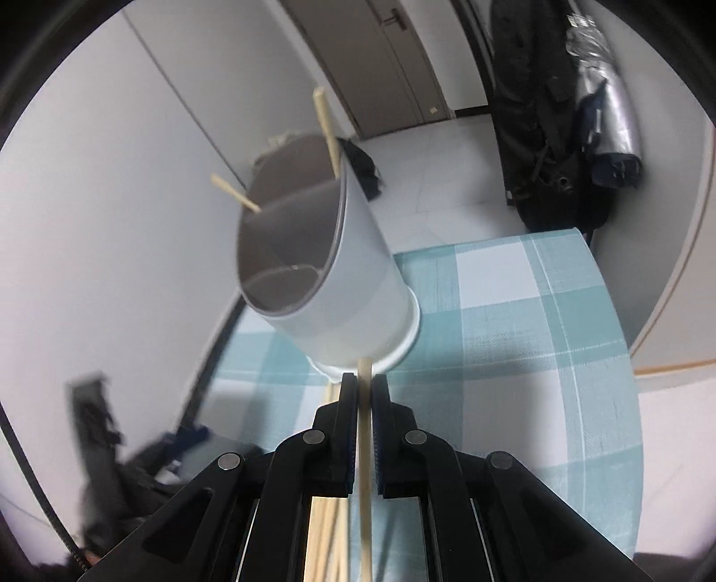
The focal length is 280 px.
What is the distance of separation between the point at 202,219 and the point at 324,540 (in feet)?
3.94

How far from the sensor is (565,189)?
25.6 cm

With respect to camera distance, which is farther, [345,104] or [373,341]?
[345,104]

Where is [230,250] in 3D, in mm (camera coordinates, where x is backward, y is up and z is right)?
(-1120, 272, -610)

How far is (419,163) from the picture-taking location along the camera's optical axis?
1414mm

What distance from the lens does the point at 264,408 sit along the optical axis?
25.6cm

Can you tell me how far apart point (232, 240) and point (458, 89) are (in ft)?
6.58

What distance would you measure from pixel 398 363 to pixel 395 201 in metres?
1.15

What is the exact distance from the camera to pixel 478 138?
1.37 metres

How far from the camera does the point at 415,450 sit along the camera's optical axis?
7.2 cm

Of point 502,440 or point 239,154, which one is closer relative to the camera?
point 502,440

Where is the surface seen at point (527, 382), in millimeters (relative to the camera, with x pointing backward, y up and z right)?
(-171, -52, 117)

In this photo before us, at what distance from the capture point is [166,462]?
0.532 feet

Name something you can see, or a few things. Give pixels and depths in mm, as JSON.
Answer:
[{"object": "white divided utensil holder", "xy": [340, 287], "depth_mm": 160}, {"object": "single wooden chopstick", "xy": [365, 448], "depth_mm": 114}, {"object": "teal-checked counter", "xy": [515, 340], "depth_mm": 195}]

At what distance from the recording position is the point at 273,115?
1321mm

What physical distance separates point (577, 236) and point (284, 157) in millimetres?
288

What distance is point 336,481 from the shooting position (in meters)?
0.07
